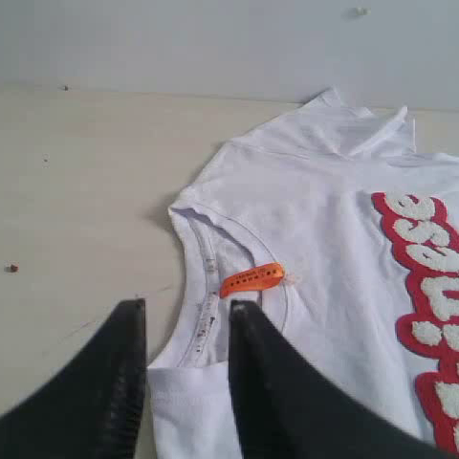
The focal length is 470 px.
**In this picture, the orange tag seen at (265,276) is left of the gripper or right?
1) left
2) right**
2

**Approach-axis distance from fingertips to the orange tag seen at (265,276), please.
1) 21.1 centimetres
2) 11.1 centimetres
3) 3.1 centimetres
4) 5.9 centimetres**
1

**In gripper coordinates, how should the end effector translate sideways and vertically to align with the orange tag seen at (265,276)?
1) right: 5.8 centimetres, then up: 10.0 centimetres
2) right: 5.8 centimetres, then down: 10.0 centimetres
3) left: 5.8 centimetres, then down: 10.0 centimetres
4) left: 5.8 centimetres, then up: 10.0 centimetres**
2

